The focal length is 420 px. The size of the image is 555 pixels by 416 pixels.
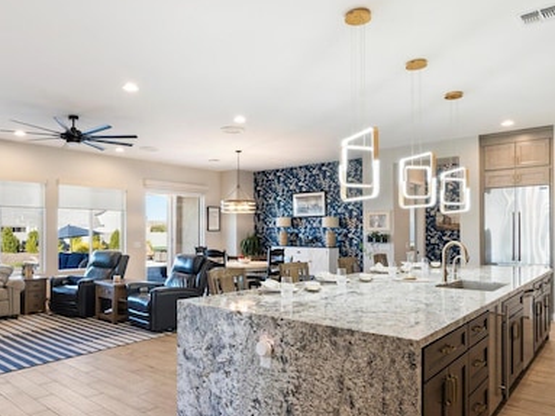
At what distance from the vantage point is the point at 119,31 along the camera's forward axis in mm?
3308

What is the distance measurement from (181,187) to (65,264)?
10.6 ft

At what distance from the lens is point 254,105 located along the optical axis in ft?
17.5

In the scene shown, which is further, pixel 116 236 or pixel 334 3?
pixel 116 236

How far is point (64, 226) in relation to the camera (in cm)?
783

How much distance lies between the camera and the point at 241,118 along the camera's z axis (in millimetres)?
5940

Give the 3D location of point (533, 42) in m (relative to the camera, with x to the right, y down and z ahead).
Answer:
(2.12, -1.37, 3.78)

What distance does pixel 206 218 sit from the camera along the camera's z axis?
35.2 feet

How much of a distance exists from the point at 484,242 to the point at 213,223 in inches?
246

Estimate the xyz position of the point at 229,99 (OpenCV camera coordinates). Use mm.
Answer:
(-588, -1293, 5097)

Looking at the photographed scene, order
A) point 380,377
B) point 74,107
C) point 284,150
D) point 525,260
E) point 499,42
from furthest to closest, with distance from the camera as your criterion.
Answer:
point 284,150 > point 525,260 > point 74,107 > point 499,42 > point 380,377

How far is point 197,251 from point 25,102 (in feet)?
17.4

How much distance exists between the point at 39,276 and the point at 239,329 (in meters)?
6.30

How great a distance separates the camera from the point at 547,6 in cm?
319

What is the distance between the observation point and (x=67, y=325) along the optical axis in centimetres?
588

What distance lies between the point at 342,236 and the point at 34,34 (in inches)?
302

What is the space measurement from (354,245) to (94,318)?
223 inches

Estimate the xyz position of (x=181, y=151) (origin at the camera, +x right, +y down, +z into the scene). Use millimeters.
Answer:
(-1905, -1103, 8271)

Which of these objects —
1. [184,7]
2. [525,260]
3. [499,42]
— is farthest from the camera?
[525,260]

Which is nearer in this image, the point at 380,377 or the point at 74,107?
the point at 380,377

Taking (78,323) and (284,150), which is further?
(284,150)

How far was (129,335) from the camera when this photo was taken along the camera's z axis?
538 cm

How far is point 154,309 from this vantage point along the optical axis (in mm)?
5573
